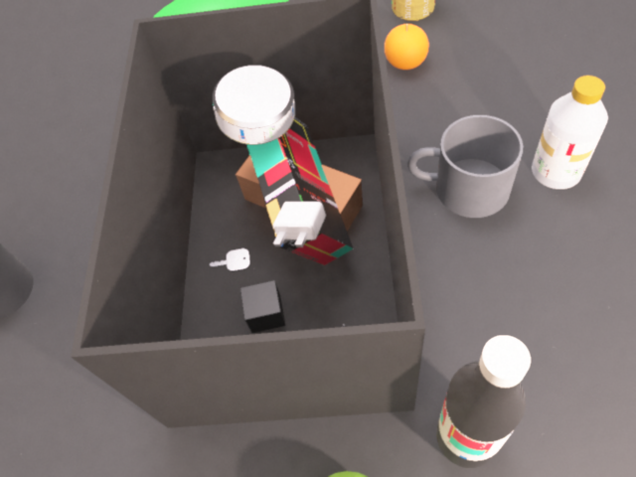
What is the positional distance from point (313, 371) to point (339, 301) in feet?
0.637

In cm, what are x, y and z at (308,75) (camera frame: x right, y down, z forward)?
(-1.1, -19.6, 69.5)

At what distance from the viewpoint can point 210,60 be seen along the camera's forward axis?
669 millimetres

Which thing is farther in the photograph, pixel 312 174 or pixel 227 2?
pixel 227 2

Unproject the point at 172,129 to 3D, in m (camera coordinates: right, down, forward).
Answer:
(-0.177, -0.132, 0.706)

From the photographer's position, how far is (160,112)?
666 mm

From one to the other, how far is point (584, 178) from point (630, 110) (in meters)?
0.134

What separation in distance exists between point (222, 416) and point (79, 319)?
204 millimetres

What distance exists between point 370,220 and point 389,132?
0.734 ft

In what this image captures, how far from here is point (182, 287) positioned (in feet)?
2.256

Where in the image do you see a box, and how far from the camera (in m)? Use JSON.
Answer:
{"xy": [300, 182], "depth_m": 0.607}

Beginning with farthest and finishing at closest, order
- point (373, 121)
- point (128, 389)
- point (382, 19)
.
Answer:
point (382, 19) > point (373, 121) > point (128, 389)

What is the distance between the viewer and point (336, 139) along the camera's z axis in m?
0.792

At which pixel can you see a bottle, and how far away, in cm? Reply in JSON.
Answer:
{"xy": [484, 403], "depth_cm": 42.4}

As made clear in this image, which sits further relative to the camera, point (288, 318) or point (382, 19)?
point (382, 19)

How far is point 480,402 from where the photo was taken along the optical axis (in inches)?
16.76

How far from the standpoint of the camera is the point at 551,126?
65.3 cm

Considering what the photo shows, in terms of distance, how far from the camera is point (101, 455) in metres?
0.607

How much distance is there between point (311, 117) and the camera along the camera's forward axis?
75.8 centimetres
